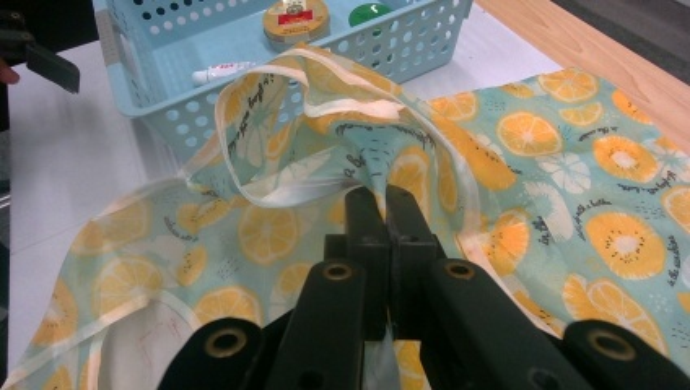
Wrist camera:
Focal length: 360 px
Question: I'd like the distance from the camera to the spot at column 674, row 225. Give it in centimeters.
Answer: From where the picture was taken, the spot at column 674, row 225 is about 23.7 centimeters away.

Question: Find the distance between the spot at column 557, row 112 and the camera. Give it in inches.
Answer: From the lens, the spot at column 557, row 112 is about 11.6 inches away.

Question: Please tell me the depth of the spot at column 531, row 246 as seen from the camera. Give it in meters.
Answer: Relative to the camera, the spot at column 531, row 246 sits at a depth of 0.239 meters.

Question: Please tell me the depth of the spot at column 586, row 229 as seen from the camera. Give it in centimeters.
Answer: In this image, the depth of the spot at column 586, row 229 is roughly 24.3 centimeters.

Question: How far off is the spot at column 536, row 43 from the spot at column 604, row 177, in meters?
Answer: The actual distance between the spot at column 604, row 177 and the spot at column 536, row 43 is close to 0.195 meters.

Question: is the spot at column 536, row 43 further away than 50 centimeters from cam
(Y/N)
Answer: N

